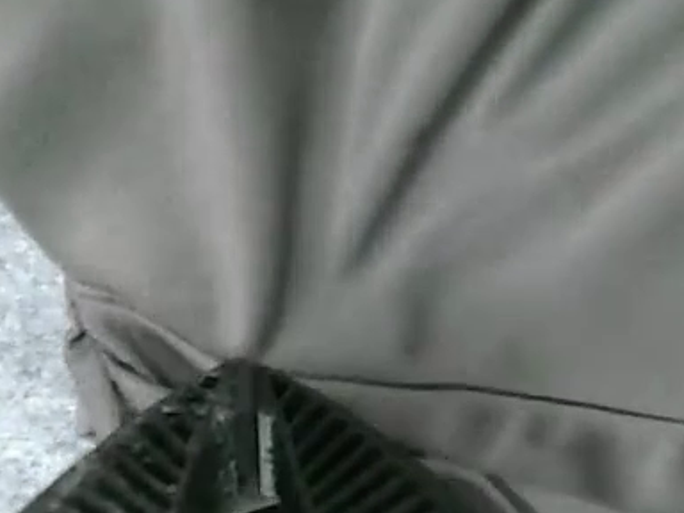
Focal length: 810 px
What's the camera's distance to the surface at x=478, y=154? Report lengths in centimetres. 12.5
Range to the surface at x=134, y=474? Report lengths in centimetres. 10.2
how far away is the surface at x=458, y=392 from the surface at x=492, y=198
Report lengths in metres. 0.036
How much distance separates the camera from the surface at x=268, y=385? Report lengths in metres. 0.124
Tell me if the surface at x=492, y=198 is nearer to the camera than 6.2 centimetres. No
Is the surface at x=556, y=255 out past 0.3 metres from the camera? No
